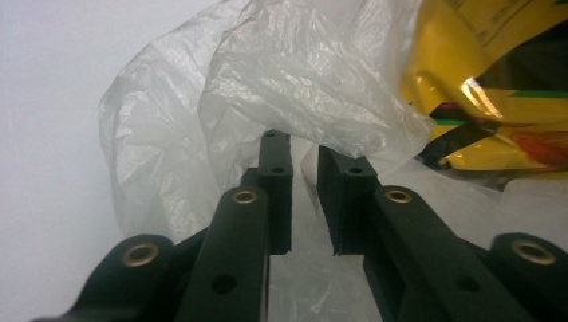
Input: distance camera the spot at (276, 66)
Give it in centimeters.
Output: Approximately 12 centimeters.
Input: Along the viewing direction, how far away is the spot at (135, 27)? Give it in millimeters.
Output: I'd estimate 187 millimeters.
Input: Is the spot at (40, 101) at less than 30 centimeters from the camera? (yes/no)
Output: Yes
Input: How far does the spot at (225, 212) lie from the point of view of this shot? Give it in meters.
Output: It's roughly 0.07 meters from the lens.
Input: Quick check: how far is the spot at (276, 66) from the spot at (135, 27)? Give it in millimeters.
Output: Roughly 122 millimeters.
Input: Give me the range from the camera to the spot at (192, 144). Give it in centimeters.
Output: Somewhere near 13 centimeters.
